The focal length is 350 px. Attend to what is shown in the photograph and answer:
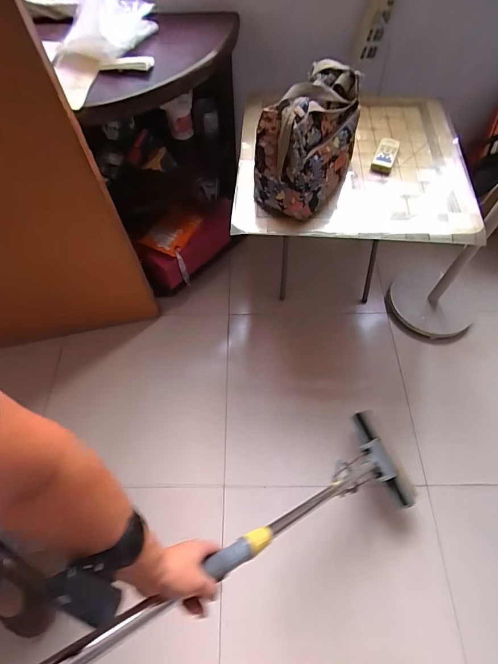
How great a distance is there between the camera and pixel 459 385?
121.1 centimetres

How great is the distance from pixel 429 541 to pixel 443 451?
285 millimetres

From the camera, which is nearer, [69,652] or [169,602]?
[69,652]

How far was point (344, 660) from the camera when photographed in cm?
91.2

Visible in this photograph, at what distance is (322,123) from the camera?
747 mm

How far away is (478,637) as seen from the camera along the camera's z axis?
0.870m

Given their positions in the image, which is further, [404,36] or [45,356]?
[45,356]

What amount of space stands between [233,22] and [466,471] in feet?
4.583

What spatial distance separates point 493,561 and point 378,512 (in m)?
0.319

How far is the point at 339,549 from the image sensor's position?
1.021m

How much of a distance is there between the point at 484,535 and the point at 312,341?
31.56 inches

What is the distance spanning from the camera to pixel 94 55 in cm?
80.6

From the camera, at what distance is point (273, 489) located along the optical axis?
1042mm

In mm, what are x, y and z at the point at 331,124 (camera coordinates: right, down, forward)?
(182, -455, 774)

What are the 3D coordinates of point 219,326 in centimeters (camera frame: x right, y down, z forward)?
(-11.2, -2.1, 135.3)

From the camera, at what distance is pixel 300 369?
1.508 meters

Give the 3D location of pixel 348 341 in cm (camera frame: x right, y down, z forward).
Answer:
(39.5, 4.0, 140.4)

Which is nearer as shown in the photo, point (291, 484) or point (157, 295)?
point (291, 484)

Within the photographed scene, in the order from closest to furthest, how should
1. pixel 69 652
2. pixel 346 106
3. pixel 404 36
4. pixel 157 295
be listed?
pixel 69 652 → pixel 346 106 → pixel 404 36 → pixel 157 295

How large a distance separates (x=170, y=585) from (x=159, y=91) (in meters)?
0.923

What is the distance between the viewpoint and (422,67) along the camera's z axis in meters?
1.027

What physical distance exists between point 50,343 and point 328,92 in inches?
46.16

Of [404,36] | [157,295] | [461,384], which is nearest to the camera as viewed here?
[404,36]
